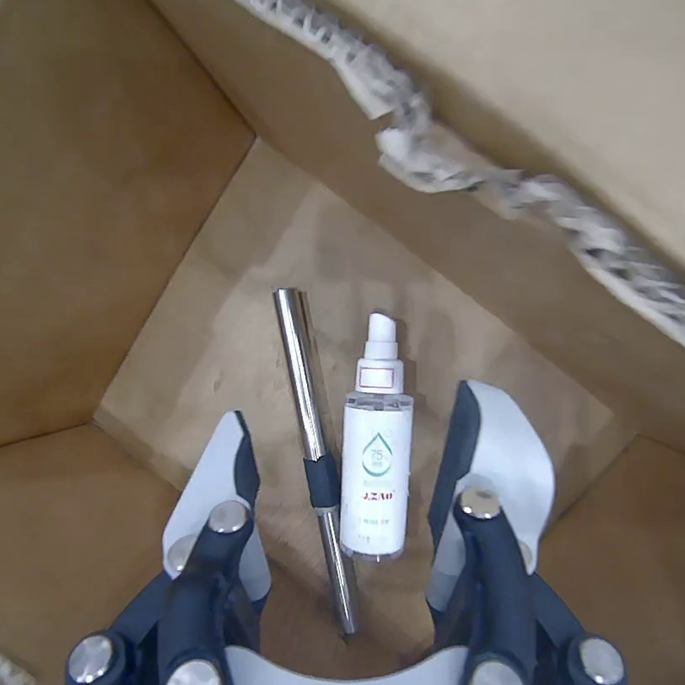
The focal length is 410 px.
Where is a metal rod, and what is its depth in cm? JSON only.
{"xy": [308, 423], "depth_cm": 25.3}
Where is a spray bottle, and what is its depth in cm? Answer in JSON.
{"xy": [377, 454], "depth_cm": 22.4}
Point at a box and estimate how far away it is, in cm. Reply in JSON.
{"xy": [49, 202], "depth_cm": 15.3}
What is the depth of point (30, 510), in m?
0.21
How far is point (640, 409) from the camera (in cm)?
19.4
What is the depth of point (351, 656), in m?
0.27
